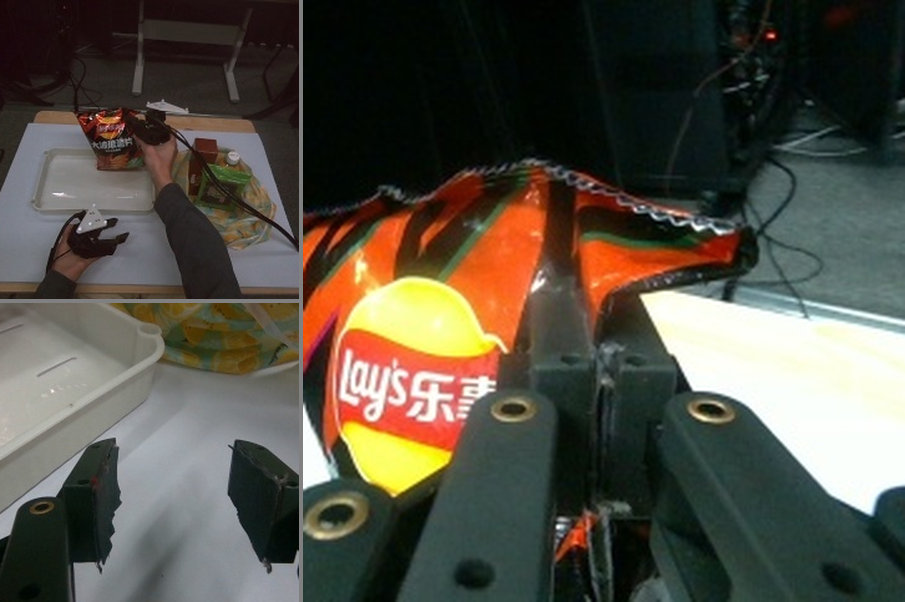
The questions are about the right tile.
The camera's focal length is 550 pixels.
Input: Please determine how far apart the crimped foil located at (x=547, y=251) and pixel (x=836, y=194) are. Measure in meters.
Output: 1.612 meters
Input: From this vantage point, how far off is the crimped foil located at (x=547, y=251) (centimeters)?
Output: 12.1 centimeters
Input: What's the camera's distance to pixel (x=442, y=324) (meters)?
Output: 0.121 meters
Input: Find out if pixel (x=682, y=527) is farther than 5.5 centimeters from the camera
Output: yep
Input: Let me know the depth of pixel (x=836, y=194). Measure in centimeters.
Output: 157.8 centimeters
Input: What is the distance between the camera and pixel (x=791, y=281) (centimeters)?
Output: 134.4 centimeters
